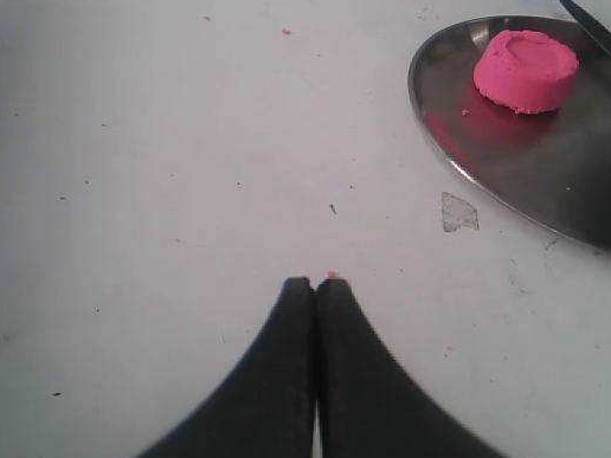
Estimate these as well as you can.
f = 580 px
1. Is the gripper opening of 2in wide enough to fit around the pink dough? Return a boolean.
false
2. To get to the pink dough, does the plate at pixel (596,168) need to travel up or down in the frame?
up
